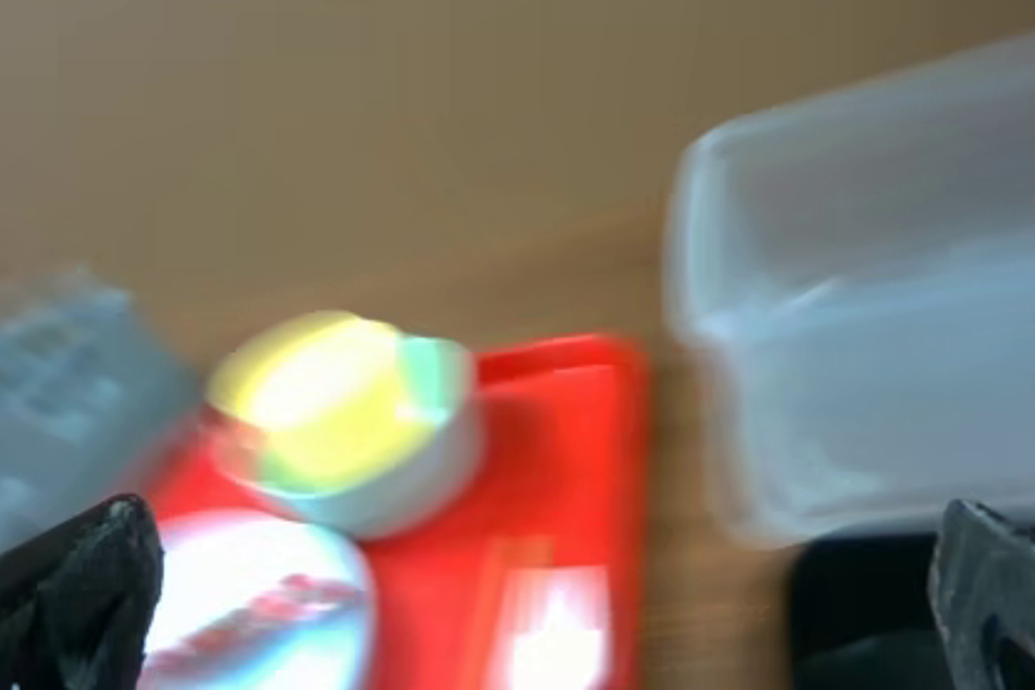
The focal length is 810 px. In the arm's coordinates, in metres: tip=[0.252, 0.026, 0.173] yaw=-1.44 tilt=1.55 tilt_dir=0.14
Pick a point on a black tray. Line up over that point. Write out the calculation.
Black tray: pixel (869, 604)
Going straight down, the gripper lands: below the picture
Gap right in the picture: about 0.048 m
Gap up in the picture: about 0.113 m
Picture right, in the arm's axes = (cos(yaw), sin(yaw)) = (cos(-1.44), sin(-1.44)) = (0.130, -0.991)
Picture up, in the arm's axes = (-sin(yaw), cos(yaw)) = (0.991, 0.130)
Move = gap right * picture right + gap up * picture up = 0.048 * (0.130, -0.991) + 0.113 * (0.991, 0.130) = (0.118, -0.033) m
Goal = tip + move = (0.252, 0.026) + (0.118, -0.033) = (0.370, -0.007) m
Distance to move = sqrt(0.118^2 + (-0.033)^2) = 0.123 m
Already lined up (within 0.02 m)? 0.123 >= 0.02, so no
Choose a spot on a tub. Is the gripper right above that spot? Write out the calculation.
Tub: pixel (1001, 321)
Going straight down, the gripper lands: below the picture
Gap right in the picture: about 0.152 m
Gap up in the picture: about 0.241 m
Picture right, in the arm's axes = (cos(yaw), sin(yaw)) = (cos(-1.44), sin(-1.44)) = (0.130, -0.991)
Picture up, in the arm's axes = (-sin(yaw), cos(yaw)) = (0.991, 0.130)
Move = gap right * picture right + gap up * picture up = 0.152 * (0.130, -0.991) + 0.241 * (0.991, 0.130) = (0.259, -0.119) m
Goal = tip + move = (0.252, 0.026) + (0.259, -0.119) = (0.511, -0.093) m
Distance to move = sqrt(0.259^2 + (-0.119)^2) = 0.285 m
Lined up (within 0.02 m)? 0.285 >= 0.02, so no
